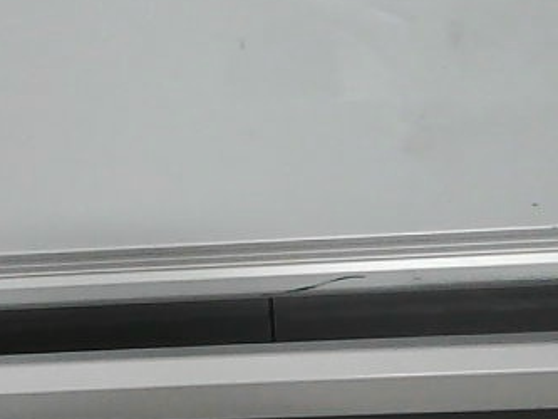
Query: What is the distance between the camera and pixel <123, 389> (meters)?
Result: Estimated at 0.283 m.
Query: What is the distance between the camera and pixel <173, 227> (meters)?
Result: Estimated at 0.254 m.
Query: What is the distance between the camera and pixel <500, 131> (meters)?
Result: Estimated at 0.237 m.
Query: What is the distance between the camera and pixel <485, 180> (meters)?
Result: Estimated at 0.246 m.
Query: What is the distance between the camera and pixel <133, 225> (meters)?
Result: Estimated at 0.254 m.
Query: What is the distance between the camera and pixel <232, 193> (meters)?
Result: Estimated at 0.248 m.
